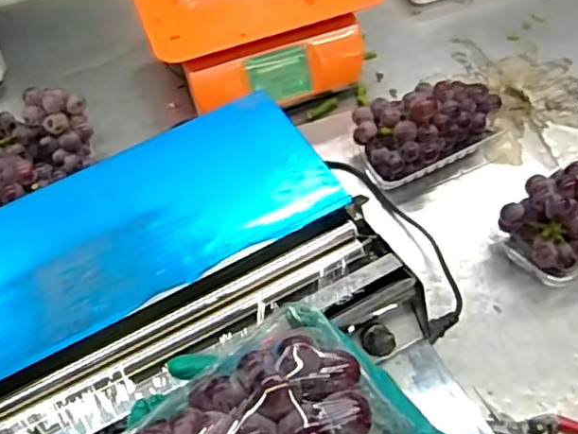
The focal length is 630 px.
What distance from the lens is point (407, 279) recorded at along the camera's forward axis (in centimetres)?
52.2

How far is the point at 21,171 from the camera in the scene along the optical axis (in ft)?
2.413

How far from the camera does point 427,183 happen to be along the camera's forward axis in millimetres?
814

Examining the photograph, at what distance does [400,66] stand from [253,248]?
1.671 ft

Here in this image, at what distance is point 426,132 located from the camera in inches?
30.36

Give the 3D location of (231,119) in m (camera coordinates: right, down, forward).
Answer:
(-0.060, -0.096, 0.645)

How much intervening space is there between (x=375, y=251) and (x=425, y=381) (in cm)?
12.1

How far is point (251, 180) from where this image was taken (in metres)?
0.593

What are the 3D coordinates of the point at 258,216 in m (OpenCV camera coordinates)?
(-0.028, 0.001, 0.571)

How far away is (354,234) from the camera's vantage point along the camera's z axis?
0.562m

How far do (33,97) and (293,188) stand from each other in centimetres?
42.7

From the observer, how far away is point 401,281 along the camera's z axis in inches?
20.48

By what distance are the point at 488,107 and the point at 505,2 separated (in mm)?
309

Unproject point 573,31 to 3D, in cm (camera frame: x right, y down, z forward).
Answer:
(42.0, -27.0, 98.1)

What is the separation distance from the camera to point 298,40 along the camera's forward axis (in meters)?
0.862

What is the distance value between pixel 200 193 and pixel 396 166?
29.2 cm

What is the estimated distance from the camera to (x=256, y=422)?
0.924ft
